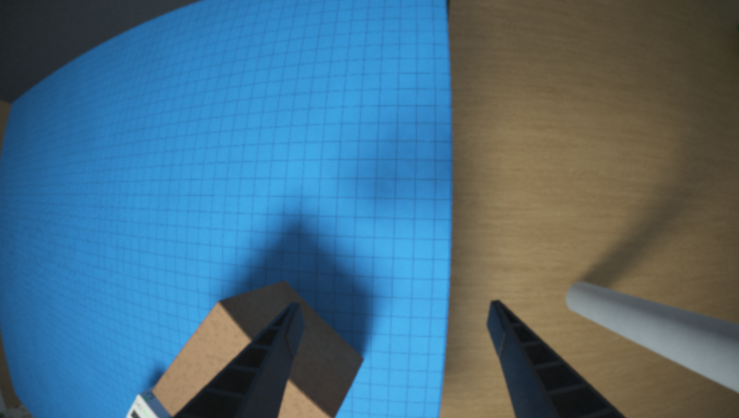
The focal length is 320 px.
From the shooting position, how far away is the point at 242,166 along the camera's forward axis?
0.886ft

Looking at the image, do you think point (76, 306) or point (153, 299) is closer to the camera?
point (153, 299)

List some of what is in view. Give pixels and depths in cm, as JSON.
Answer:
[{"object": "box", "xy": [310, 375], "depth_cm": 16.8}]

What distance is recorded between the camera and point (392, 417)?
231 millimetres

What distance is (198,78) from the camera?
290 millimetres

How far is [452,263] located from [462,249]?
4.9 cm

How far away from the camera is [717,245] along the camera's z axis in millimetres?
650

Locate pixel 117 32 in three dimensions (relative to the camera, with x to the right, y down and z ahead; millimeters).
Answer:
(-392, -266, 327)

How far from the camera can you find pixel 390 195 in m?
0.246

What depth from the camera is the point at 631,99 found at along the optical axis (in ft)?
2.487

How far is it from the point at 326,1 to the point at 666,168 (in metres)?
1.120

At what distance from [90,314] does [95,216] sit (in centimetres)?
13.5

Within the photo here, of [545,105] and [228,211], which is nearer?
[228,211]

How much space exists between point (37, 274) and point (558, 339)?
4.052ft

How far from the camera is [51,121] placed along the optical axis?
358 mm

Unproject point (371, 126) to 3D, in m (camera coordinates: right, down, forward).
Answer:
(0.001, -0.067, 0.253)

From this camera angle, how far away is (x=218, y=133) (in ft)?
0.912
